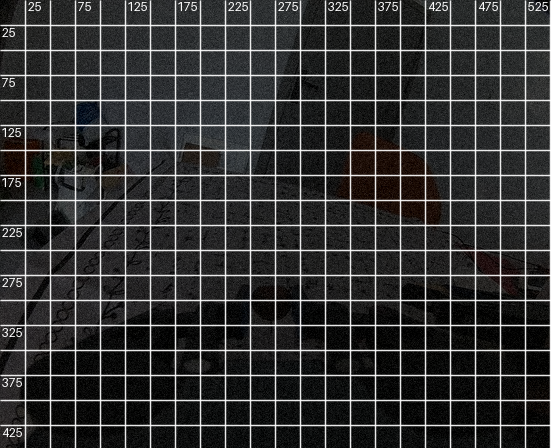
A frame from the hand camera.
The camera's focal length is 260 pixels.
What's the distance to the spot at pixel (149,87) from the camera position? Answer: around 53.1 inches
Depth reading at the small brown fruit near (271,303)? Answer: around 5.2 inches
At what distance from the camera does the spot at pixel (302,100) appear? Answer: around 58.4 inches
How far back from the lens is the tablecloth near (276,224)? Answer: around 13.8 inches
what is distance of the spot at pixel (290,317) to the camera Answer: around 8.4 inches
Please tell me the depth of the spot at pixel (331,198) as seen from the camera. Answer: around 20.3 inches
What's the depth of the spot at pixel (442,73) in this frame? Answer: around 43.7 inches
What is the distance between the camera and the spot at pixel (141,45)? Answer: around 46.7 inches
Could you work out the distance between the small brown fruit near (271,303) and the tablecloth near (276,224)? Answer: around 8.9 inches
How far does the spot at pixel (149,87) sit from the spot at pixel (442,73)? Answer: around 74.3 inches
